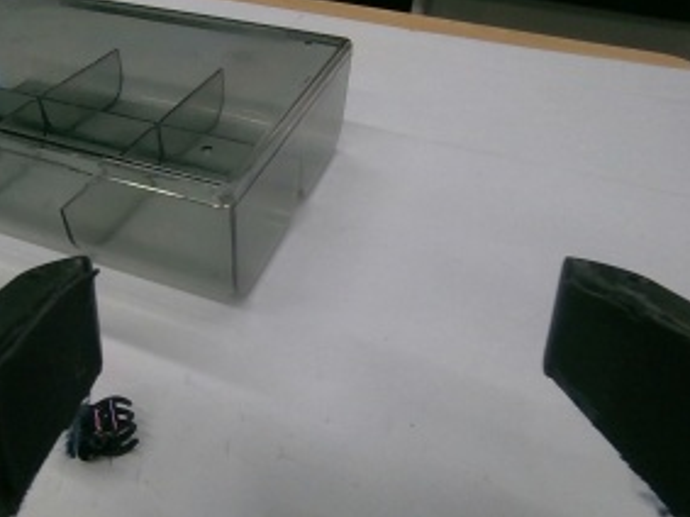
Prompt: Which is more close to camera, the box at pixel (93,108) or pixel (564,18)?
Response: The box at pixel (93,108)

